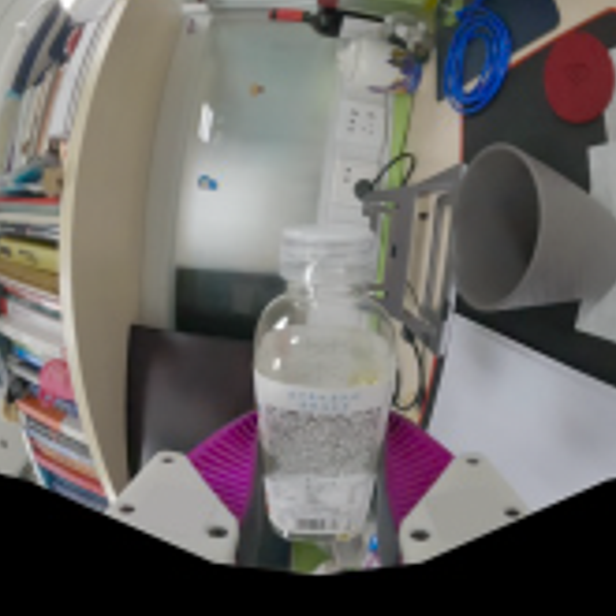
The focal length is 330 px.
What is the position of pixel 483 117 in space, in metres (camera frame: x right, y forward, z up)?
(0.190, 0.270, 0.202)

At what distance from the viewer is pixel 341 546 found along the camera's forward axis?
472mm

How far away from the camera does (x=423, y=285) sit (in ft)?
1.39

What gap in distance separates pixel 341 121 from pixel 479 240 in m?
0.43

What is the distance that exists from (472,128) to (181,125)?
48.1cm

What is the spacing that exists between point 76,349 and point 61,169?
0.738 feet

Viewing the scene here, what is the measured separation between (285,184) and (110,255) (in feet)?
1.06

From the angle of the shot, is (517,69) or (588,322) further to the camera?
(517,69)

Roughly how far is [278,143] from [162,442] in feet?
1.87

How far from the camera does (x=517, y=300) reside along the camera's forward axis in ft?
0.42

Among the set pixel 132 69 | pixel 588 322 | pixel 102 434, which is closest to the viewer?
pixel 588 322

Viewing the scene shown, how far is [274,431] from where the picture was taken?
109 millimetres

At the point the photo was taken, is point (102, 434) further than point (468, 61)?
Yes

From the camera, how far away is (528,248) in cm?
17.5

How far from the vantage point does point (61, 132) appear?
27.3 cm

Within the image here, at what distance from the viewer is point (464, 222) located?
171 mm

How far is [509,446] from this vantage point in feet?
0.71

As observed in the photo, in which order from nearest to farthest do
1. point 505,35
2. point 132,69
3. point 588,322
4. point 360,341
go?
point 360,341
point 588,322
point 505,35
point 132,69

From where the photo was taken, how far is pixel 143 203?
505 millimetres

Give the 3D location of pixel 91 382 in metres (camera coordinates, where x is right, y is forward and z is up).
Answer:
(-0.306, 0.377, -0.113)

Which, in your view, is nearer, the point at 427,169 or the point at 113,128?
the point at 113,128

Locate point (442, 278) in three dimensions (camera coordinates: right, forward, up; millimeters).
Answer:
(162, 371, 34)

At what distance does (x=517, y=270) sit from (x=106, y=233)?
0.48 meters
